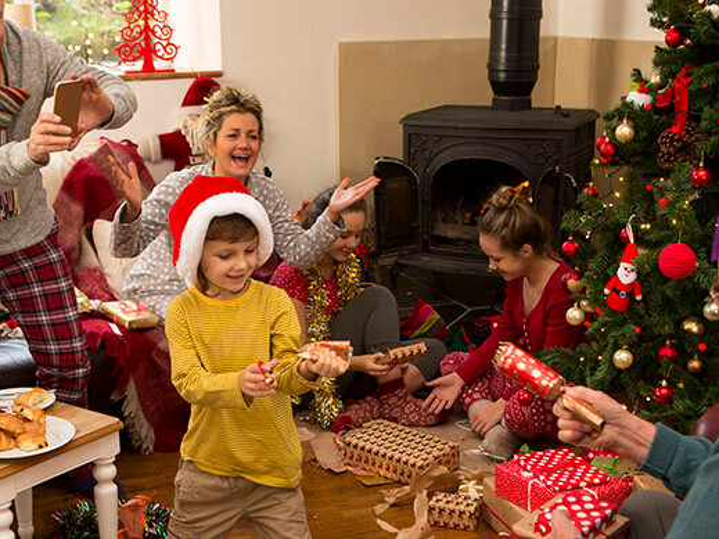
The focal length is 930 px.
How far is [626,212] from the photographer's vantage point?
2.83m

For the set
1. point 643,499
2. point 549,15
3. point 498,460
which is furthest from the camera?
point 549,15

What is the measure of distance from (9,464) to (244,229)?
76 centimetres

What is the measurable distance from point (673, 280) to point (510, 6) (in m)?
1.99

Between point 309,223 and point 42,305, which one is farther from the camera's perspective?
point 309,223

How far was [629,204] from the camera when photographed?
2.84 m

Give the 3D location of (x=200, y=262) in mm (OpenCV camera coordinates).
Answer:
(-381, -17, 2198)

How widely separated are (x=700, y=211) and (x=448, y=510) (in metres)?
1.12

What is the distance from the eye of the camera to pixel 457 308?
15.1 ft

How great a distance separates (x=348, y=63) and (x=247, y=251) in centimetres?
269

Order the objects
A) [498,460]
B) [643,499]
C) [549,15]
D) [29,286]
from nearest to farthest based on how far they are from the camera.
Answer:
[643,499] < [29,286] < [498,460] < [549,15]

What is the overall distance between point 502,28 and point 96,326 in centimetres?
230

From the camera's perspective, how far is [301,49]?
15.1ft

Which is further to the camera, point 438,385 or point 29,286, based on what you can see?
point 438,385

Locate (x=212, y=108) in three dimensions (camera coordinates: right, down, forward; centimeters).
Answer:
(-49, -54, 309)

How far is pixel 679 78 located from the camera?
2.66 m

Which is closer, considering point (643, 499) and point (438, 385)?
point (643, 499)

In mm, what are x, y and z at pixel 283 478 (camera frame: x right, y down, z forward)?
(-181, 496, 2193)

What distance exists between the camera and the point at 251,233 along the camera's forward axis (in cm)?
221

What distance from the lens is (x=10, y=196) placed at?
2483 millimetres

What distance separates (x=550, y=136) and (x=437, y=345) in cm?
108

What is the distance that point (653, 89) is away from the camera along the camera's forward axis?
2776 millimetres

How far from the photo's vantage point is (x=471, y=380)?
351 centimetres
